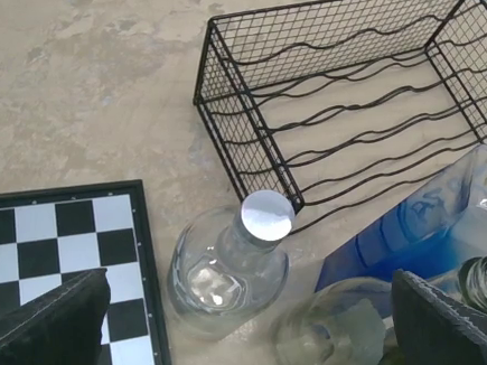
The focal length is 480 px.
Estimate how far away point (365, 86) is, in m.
0.656
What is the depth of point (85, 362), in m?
0.127
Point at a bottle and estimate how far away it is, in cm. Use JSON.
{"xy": [230, 261], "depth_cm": 32.5}
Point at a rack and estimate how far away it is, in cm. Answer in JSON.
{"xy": [355, 85], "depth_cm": 65.3}
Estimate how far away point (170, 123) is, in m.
0.559
